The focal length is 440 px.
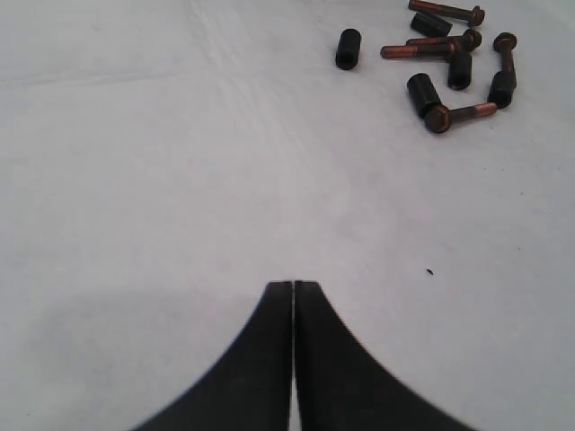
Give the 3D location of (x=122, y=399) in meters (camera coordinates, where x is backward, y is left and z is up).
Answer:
(-0.187, 0.069, -0.085)

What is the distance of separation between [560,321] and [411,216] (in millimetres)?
102

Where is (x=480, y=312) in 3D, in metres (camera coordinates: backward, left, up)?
(-0.252, -0.108, -0.065)

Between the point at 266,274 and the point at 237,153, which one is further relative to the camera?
the point at 237,153

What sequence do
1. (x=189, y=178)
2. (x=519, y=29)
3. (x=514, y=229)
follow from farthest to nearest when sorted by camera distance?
1. (x=519, y=29)
2. (x=514, y=229)
3. (x=189, y=178)

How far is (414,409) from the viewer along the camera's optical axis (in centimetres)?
6.3

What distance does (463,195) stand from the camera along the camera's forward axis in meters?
0.308

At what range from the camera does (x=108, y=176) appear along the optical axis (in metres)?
0.253

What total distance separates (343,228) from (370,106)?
0.404 ft

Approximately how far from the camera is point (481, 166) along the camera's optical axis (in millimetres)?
331

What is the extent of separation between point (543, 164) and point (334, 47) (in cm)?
19.3

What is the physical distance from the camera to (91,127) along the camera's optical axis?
0.891 ft

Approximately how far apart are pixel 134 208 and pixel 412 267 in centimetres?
16.2

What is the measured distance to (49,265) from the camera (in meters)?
0.215

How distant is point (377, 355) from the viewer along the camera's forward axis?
223 mm

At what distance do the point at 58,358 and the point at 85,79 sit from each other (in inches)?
7.22

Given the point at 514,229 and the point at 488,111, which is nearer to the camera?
the point at 514,229

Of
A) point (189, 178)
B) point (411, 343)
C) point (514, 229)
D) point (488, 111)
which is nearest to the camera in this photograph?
point (411, 343)

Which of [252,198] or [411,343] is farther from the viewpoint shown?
[252,198]

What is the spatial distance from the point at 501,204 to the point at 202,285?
21.4 cm

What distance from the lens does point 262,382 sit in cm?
7.1

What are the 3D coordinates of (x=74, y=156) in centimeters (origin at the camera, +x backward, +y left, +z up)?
(-25.6, 12.2, 2.3)

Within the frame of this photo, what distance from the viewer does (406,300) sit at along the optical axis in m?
0.246
